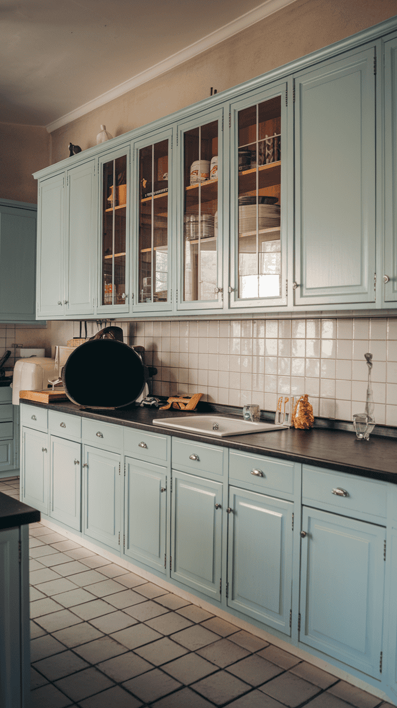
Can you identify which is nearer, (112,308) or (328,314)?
(328,314)

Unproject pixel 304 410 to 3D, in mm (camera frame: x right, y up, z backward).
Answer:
(522, -277, -2612)

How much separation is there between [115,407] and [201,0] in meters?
2.41

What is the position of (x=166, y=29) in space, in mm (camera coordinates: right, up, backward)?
(-201, 2026, -3309)

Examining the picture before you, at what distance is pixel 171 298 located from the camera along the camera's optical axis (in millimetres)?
3074

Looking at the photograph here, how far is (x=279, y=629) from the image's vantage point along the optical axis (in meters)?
2.15

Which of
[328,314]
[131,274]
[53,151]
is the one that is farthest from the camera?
[53,151]

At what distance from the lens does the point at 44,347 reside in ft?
17.1

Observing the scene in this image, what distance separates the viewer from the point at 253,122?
2628 mm

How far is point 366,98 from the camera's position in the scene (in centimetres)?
216

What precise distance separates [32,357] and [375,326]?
341 centimetres

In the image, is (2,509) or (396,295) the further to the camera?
(396,295)

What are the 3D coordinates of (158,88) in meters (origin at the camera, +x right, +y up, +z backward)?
(-0.28, 1.91, -3.80)

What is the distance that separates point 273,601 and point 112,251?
2.35 metres

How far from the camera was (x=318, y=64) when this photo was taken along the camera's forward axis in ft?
7.63

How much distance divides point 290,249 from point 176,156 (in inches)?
42.1

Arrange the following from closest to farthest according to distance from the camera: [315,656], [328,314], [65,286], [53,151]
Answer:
[315,656] → [328,314] → [65,286] → [53,151]

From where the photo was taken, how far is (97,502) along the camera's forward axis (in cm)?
316

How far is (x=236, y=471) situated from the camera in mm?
2315

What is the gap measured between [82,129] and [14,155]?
847 millimetres

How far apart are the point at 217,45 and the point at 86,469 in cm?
279

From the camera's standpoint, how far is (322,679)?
6.59 feet

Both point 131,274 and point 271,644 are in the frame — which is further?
point 131,274
